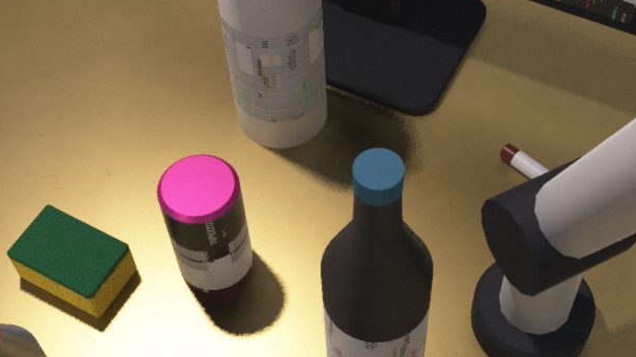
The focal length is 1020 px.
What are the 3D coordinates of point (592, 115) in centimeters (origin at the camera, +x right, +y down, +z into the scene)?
(26.5, -6.1, 98.3)

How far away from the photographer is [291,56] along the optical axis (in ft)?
2.864

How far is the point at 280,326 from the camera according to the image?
868mm

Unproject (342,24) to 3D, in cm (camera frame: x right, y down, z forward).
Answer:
(2.5, -15.8, 105.1)

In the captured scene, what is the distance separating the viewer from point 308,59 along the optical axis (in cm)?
89.0

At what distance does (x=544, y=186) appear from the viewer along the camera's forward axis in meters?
0.704

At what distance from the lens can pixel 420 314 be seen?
0.687 m

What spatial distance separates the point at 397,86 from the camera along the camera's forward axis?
100.1 cm

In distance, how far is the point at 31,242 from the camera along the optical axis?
87.8cm

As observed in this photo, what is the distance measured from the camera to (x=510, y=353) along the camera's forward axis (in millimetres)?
811

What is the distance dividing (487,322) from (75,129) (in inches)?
17.52

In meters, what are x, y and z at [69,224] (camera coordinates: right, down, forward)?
(-0.215, 0.040, 0.886)

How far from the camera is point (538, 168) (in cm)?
93.1
